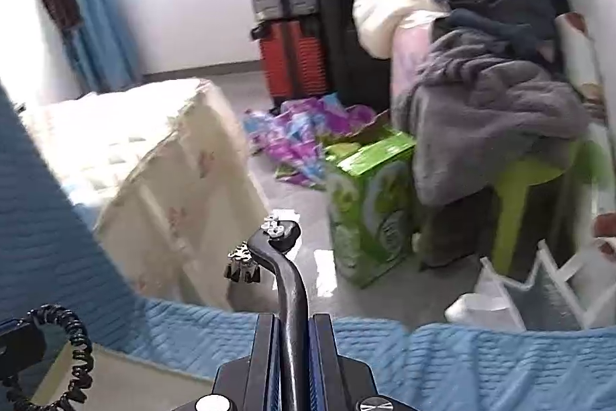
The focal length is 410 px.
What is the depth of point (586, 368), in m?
0.360
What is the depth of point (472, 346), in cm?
40.9
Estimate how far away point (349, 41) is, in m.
1.357
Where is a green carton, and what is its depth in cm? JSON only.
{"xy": [367, 173], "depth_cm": 81.2}
